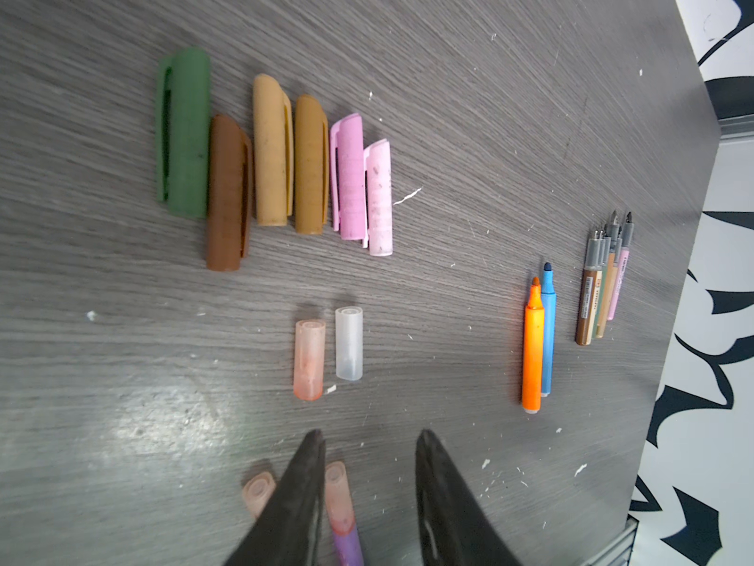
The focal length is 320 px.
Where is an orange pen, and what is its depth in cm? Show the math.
Location: (534, 331)
Edge pixels: (531, 413), (536, 277)
Size in pixels = √((536 − 531)² + (413 − 277)²) = 136 px
True size ≈ 11.8 cm
Depth = focal length × true size ÷ size in pixels = 320 × 11.8 ÷ 136 = 27.8 cm
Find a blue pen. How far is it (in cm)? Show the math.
Location: (550, 297)
Edge pixels: (548, 262), (548, 394)
Size in pixels = 394 − 262 = 132 px
True size ≈ 11.9 cm
Depth = focal length × true size ÷ size in pixels = 320 × 11.9 ÷ 132 = 28.8 cm
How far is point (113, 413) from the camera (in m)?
0.128
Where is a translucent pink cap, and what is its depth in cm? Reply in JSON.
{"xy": [311, 328], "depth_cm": 16.2}
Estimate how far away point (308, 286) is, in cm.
16.7
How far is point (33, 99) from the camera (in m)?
0.104
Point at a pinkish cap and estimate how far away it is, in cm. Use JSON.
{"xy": [345, 134], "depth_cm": 15.6}
